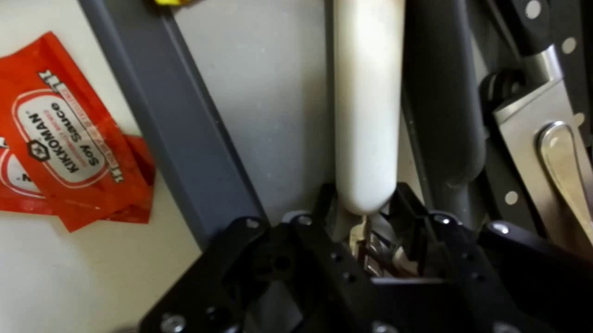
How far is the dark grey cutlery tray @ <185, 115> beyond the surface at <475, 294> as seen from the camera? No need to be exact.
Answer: The dark grey cutlery tray @ <185, 115> is farther by 48 mm.
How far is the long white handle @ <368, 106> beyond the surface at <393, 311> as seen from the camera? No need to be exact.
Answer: The long white handle @ <368, 106> is farther by 65 mm.
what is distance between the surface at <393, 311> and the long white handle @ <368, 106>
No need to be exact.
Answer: roughly 87 mm
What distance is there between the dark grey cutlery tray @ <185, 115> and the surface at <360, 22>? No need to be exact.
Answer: Just about 75 mm.
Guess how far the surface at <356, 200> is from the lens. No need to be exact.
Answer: I'd estimate 156 mm.
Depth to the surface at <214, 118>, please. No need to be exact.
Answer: I'd estimate 150 mm.
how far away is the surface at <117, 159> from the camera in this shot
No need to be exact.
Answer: Maybe 152 mm.
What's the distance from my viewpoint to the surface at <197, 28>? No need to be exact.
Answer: Looks like 140 mm.
